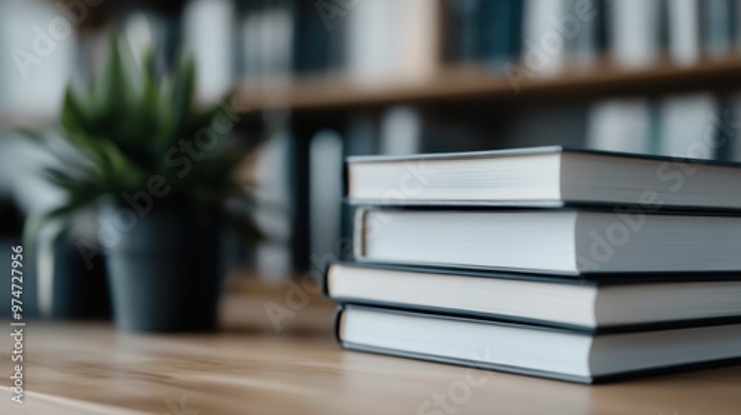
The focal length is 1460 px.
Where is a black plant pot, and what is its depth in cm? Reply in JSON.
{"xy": [163, 269], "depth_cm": 126.5}
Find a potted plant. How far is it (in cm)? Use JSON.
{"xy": [151, 190], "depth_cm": 126.8}
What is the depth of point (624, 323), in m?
0.989
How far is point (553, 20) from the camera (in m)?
1.694
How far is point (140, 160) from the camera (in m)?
1.288
